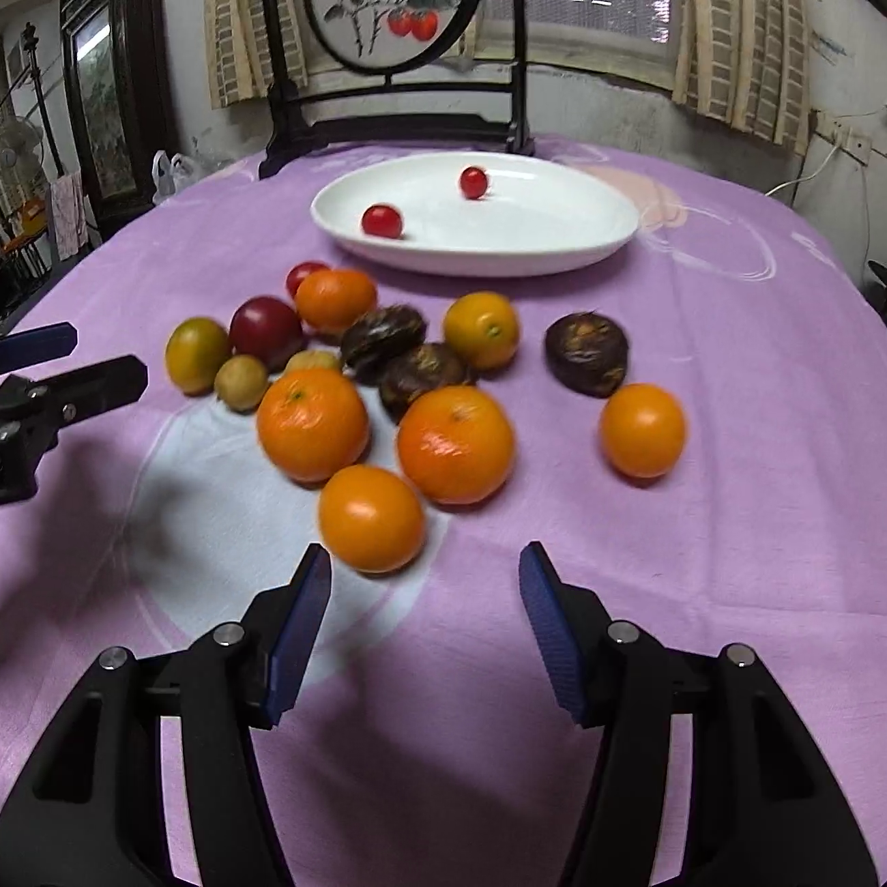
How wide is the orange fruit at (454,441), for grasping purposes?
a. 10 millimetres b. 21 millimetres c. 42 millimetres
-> c. 42 millimetres
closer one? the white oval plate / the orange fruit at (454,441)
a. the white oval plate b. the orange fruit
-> b. the orange fruit
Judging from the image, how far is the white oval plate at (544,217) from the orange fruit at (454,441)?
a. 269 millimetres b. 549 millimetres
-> a. 269 millimetres
